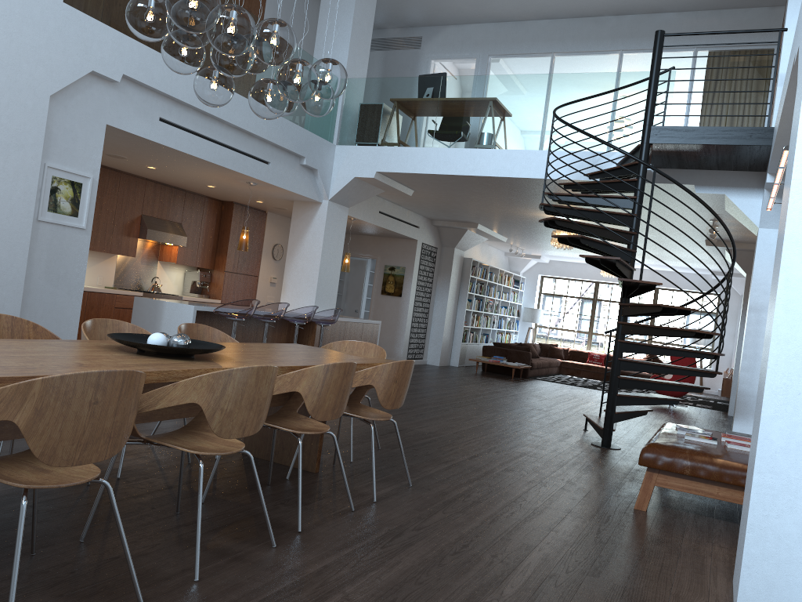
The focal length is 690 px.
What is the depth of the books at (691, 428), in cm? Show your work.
Endpoints: (675, 426), (703, 430)
Real span ≈ 23.5 cm
Span in pixels = √((703 − 675)² + (430 − 426)²) = 28 px
Distance from the camera = focal length × real span ÷ span in pixels = 690 × 23.5 ÷ 28 = 579.1 cm
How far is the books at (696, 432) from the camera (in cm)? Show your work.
Endpoints: (675, 429), (712, 434)
Real span ≈ 29.2 cm
Span in pixels = √((712 − 675)² + (434 − 429)²) = 37 px
Distance from the camera = focal length × real span ÷ span in pixels = 690 × 29.2 ÷ 37 = 544.5 cm
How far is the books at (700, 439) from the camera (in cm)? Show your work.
Endpoints: (684, 435), (717, 441)
Real span ≈ 24.9 cm
Span in pixels = √((717 − 684)² + (441 − 435)²) = 34 px
Distance from the camera = focal length × real span ÷ span in pixels = 690 × 24.9 ÷ 34 = 505.3 cm
